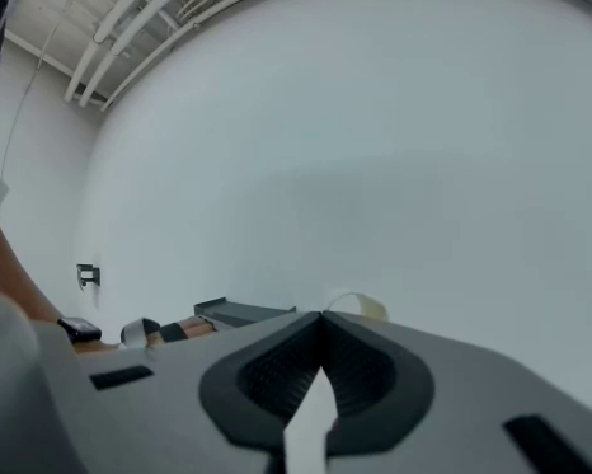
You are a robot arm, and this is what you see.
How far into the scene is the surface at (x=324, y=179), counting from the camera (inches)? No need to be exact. About 13 in
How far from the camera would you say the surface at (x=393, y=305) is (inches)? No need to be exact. About 11 in
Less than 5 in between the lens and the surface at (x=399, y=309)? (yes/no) No
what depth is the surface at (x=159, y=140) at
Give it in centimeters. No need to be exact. About 62 cm
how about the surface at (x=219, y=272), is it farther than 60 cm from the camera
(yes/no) No
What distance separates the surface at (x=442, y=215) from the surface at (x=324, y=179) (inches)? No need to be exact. About 8 in
